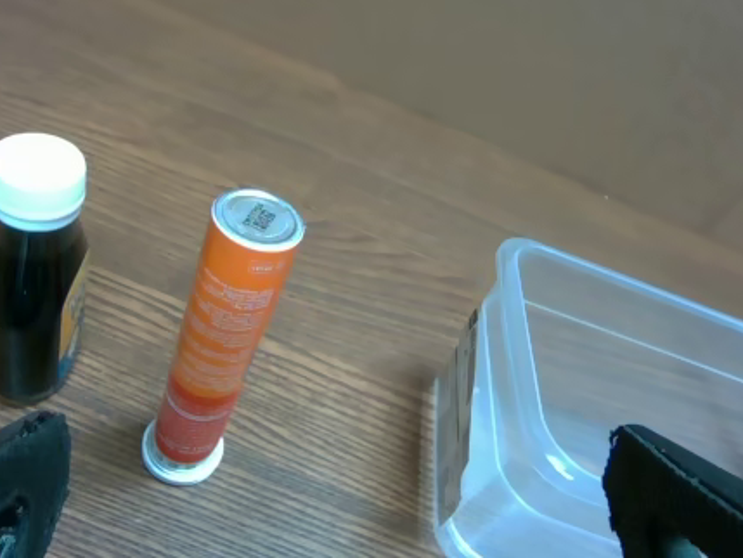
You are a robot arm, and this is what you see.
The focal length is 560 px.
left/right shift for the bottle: left: 104 mm
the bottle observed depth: 192 mm
